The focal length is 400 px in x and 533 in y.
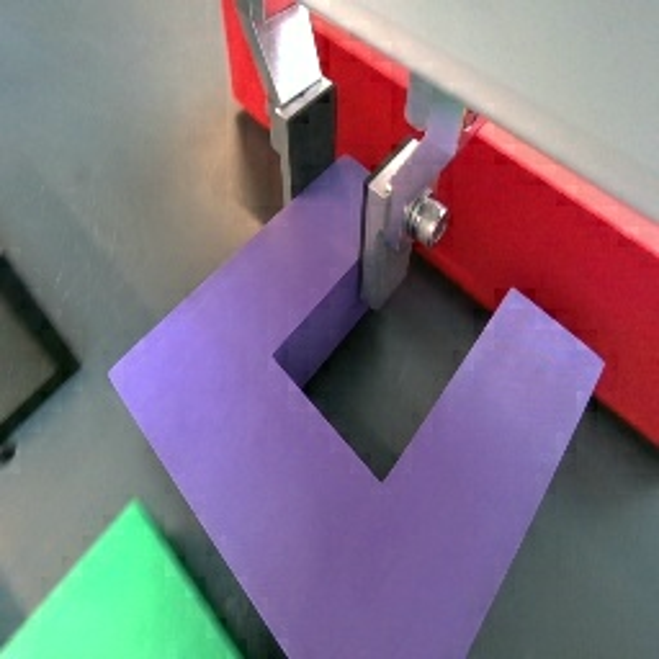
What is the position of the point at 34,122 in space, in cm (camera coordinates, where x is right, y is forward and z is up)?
(-14.8, 20.4, 8.0)

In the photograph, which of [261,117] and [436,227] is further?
[261,117]

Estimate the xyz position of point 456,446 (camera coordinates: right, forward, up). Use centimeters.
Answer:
(3.8, 11.4, -2.5)

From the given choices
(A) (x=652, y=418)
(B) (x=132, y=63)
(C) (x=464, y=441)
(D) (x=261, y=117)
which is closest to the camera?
(C) (x=464, y=441)

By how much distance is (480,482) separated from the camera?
0.360ft

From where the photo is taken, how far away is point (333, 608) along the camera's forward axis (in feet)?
0.31

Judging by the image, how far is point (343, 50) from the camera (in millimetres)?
149

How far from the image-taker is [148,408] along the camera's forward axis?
0.389ft

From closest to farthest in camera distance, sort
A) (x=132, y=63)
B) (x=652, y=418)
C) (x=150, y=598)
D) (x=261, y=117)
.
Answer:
(x=150, y=598) < (x=652, y=418) < (x=261, y=117) < (x=132, y=63)

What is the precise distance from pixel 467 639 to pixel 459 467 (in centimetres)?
3.2

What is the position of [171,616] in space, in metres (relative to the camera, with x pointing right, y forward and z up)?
(-0.035, 0.091, -0.049)

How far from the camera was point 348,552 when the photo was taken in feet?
0.33

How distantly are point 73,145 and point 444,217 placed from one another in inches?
7.19

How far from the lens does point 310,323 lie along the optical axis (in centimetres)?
13.7

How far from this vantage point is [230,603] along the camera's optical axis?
0.390 feet

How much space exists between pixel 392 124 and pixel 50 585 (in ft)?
0.53

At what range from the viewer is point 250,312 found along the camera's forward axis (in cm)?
13.3

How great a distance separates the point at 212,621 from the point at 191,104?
0.635 feet

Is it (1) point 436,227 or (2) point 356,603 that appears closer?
(2) point 356,603

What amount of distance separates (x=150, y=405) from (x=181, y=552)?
0.04m

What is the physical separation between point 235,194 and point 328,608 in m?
0.14

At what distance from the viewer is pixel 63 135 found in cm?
20.1

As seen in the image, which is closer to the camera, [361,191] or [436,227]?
[436,227]
